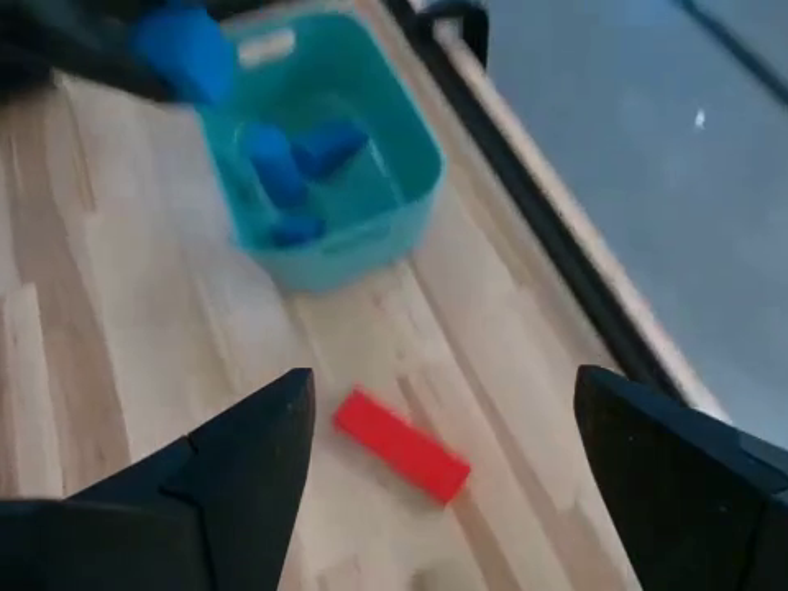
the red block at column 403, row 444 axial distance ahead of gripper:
18.2 centimeters.
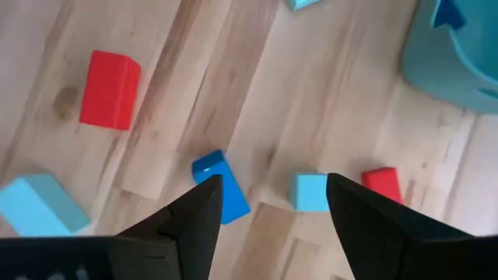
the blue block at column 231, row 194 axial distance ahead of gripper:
9.7 centimeters.
